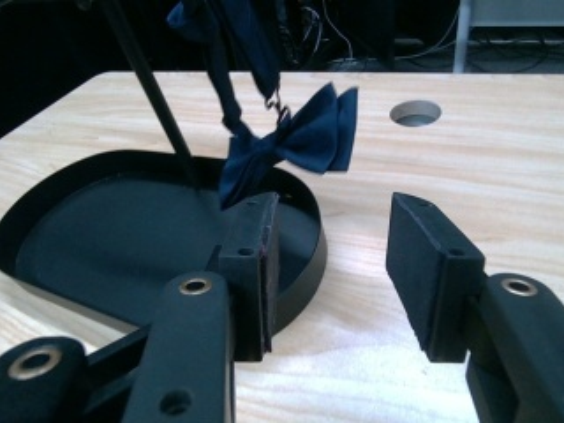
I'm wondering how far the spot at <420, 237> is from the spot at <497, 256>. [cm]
Straight line: 19.0 cm.

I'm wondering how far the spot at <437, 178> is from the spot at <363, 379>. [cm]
Straight line: 17.2 cm.

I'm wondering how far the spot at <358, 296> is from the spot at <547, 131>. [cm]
Straight line: 22.7 cm.

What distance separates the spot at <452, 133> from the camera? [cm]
About 33.9 cm from the camera.

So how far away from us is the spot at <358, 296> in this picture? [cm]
Roughly 24.1 cm.

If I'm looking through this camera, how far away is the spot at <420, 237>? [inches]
3.3 in from the camera.

